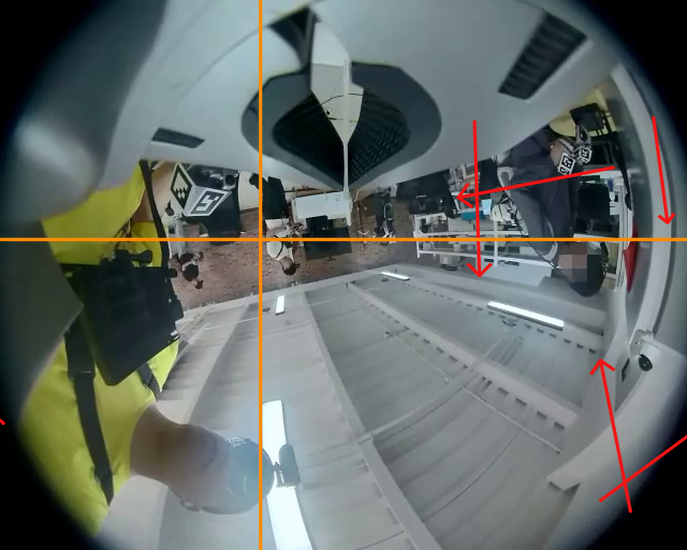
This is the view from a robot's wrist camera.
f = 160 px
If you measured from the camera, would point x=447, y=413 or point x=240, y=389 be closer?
point x=447, y=413

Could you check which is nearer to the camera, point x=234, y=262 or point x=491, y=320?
point x=491, y=320

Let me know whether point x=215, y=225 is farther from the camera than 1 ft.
yes

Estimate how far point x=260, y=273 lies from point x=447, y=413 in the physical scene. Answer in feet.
about 16.3 ft

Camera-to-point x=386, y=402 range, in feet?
about 4.6 ft

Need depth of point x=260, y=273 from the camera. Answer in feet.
about 14.7 ft

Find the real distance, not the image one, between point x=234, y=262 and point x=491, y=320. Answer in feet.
about 20.3 ft

